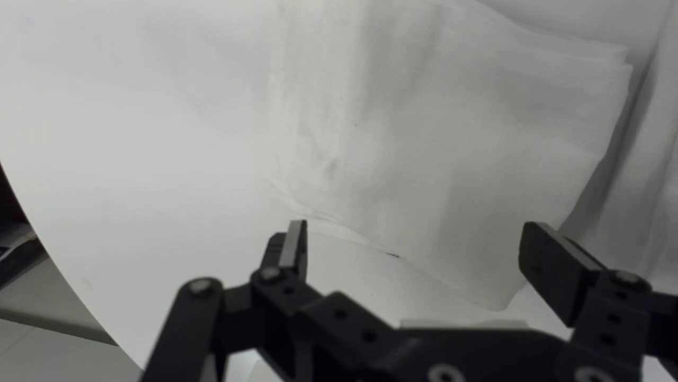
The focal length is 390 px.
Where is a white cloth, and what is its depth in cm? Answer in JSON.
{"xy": [446, 109], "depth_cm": 19.3}
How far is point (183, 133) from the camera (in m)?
0.317
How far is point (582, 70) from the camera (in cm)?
15.9
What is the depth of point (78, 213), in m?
0.420
